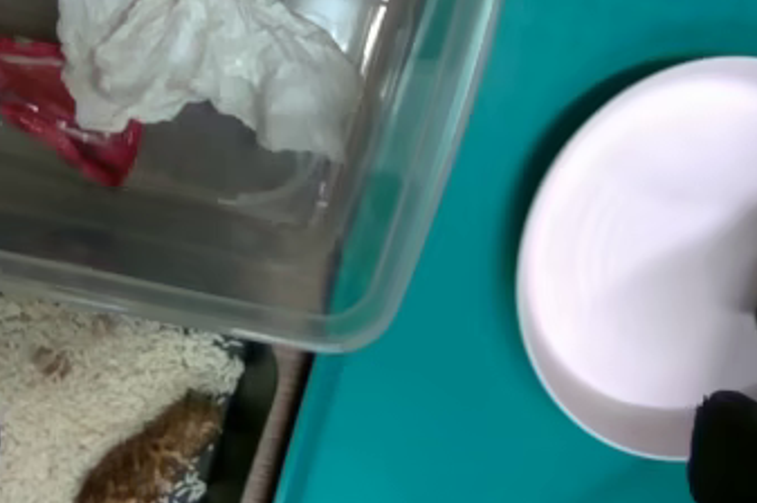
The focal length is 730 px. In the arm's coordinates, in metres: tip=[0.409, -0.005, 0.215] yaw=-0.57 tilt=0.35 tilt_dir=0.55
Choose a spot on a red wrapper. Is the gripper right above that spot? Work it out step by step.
Red wrapper: at (7, 70)
Spot straight below the gripper: (261, 168)
Error right in the image ≈ -0.090 m
Error up in the image ≈ 0.041 m
Image right, in the arm's axes = (cos(yaw), sin(yaw)) = (cos(-0.57), sin(-0.57)) = (0.842, -0.540)
Image up, in the arm's axes = (-sin(yaw), cos(yaw)) = (0.540, 0.842)
Move = error right * image right + error up * image up = -0.090 * (0.842, -0.540) + 0.041 * (0.540, 0.842) = (-0.054, 0.083) m
Target = tip + move = (0.409, -0.005) + (-0.054, 0.083) = (0.355, 0.078) m
Length of the move = sqrt((-0.054)^2 + 0.083^2) = 0.099 m
Lined up (within 0.02 m)? 0.099 >= 0.02, so no
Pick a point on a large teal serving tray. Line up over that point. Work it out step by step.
Large teal serving tray: at (445, 470)
Spot straight below the gripper: (261, 168)
Error right in the image ≈ 0.086 m
Error up in the image ≈ -0.147 m
Image right, in the arm's axes = (cos(yaw), sin(yaw)) = (cos(-0.57), sin(-0.57)) = (0.842, -0.540)
Image up, in the arm's axes = (-sin(yaw), cos(yaw)) = (0.540, 0.842)
Move = error right * image right + error up * image up = 0.086 * (0.842, -0.540) + (-0.147) * (0.540, 0.842) = (-0.007, -0.170) m
Target = tip + move = (0.409, -0.005) + (-0.007, -0.170) = (0.402, -0.175) m
Length of the move = sqrt((-0.007)^2 + (-0.170)^2) = 0.170 m
Lined up before moving (within 0.02 m)? 0.170 >= 0.02, so no
